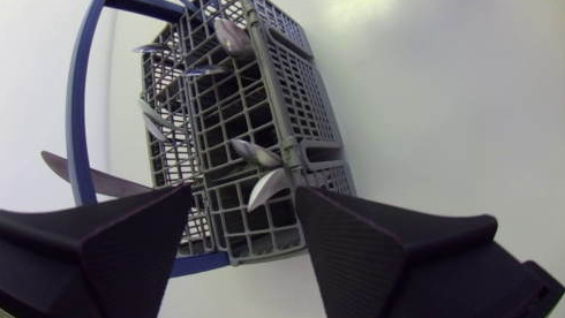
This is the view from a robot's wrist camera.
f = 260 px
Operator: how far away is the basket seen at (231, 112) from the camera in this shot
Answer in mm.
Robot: It's roughly 176 millimeters from the lens.
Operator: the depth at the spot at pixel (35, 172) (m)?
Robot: I'd say 0.381 meters.
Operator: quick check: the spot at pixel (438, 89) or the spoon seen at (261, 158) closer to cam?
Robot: Going with the spoon seen at (261, 158).
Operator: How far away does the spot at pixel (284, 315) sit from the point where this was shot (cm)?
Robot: It's about 28.9 centimeters away.
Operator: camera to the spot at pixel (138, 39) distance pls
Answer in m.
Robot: Roughly 0.471 meters from the viewpoint.
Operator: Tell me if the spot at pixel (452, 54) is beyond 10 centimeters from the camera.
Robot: yes
